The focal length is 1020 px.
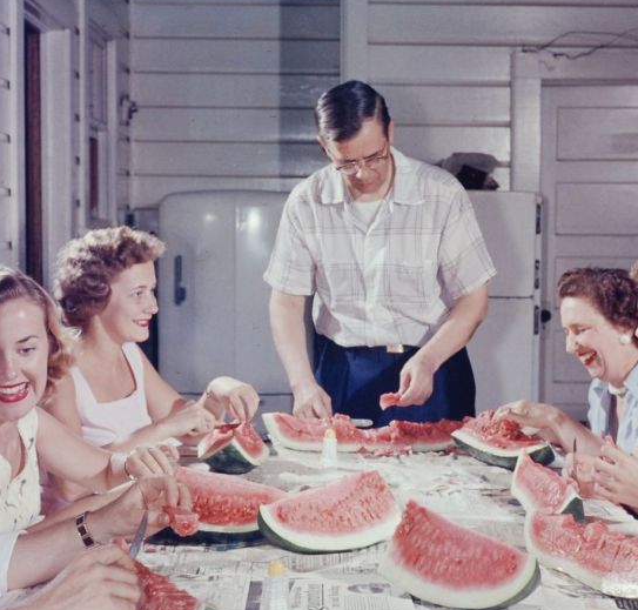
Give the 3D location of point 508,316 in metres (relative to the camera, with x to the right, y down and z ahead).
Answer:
(1.18, 0.07, 6.32)

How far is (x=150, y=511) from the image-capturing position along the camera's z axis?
231 cm

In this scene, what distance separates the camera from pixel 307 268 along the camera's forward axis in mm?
4506

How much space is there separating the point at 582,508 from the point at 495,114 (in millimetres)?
4715

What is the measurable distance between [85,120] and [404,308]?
3.20 m

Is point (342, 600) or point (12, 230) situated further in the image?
point (12, 230)

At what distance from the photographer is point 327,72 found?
7.94 meters

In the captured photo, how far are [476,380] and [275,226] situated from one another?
6.07 feet

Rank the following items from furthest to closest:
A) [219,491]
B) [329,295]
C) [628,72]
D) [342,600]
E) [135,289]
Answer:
[628,72] > [329,295] > [135,289] > [219,491] > [342,600]

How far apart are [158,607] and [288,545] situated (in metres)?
0.63

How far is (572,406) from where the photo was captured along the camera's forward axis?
7.05 metres

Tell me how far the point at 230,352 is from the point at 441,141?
2071mm

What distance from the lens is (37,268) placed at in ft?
20.5

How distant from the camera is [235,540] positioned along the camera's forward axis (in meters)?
2.46

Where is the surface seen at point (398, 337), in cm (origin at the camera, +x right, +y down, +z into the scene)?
(34, 14, 435)

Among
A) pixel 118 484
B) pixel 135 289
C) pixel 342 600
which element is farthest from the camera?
pixel 135 289

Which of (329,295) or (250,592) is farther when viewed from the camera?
(329,295)

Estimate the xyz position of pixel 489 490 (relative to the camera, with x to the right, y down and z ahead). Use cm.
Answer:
(50, 54, 294)

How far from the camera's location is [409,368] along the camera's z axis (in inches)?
148

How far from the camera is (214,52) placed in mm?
7923

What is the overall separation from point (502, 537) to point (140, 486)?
0.88 meters

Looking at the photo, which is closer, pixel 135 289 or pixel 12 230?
pixel 135 289

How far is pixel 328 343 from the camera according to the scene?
449cm
